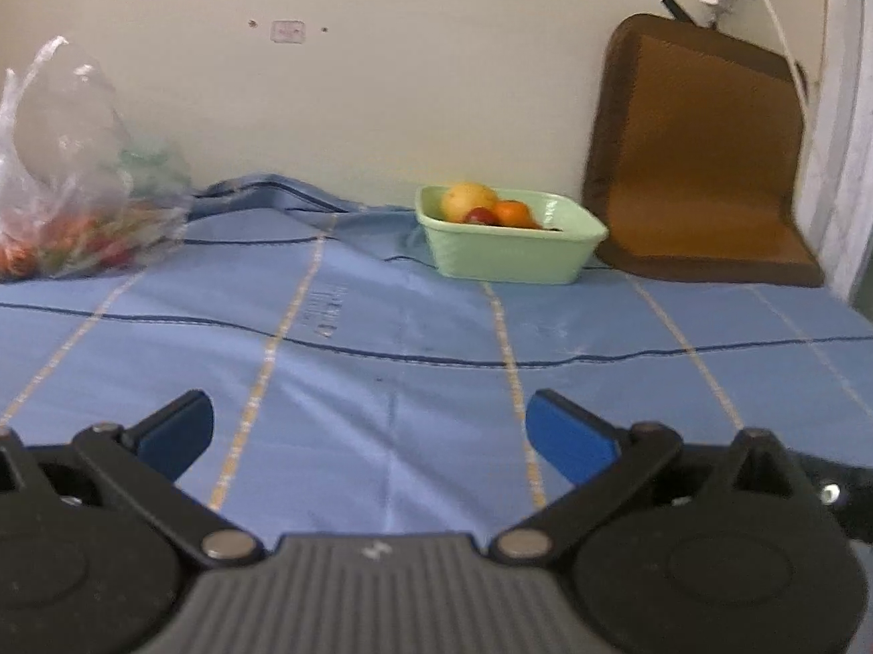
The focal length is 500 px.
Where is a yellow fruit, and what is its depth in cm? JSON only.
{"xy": [462, 198], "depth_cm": 48.6}
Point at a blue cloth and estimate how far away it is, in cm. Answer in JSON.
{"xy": [380, 379], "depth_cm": 29.9}
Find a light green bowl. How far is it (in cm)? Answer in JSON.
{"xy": [465, 250], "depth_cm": 41.3}
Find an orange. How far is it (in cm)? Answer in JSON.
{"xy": [514, 213], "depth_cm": 45.9}
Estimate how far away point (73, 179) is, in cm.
38.5
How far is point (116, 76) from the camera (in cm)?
47.4
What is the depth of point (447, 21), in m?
0.465
